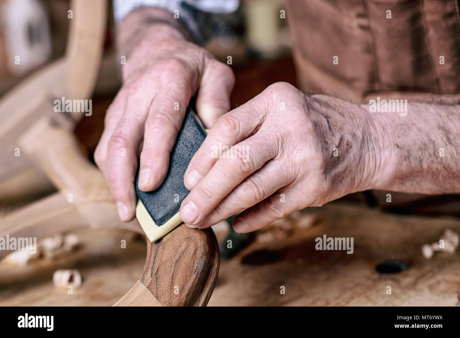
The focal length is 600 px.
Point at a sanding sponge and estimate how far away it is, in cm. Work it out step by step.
Location: (173, 186)
Edge pixels: (148, 237), (197, 117)
Size in pixels = √((197 − 148)² + (237 − 117)²) = 130 px
Physical size ≈ 8.5 cm
Distance = focal length × physical size ÷ size in pixels = 600 × 8.5 ÷ 130 = 39.2 cm
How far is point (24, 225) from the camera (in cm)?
47.1
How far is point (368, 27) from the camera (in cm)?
51.2
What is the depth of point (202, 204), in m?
0.365
